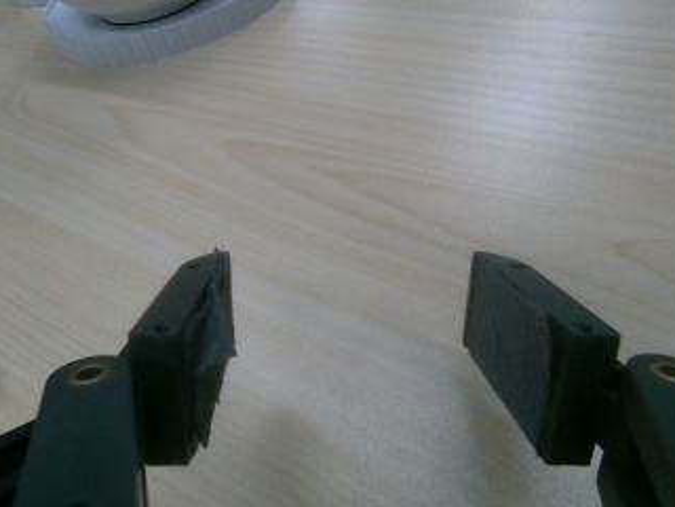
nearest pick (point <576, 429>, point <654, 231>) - Point <576, 429>
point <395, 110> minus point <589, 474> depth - 10.8 cm
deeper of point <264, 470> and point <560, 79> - Point <560, 79>
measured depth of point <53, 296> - 15.7 cm
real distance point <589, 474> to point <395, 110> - 14.9 cm
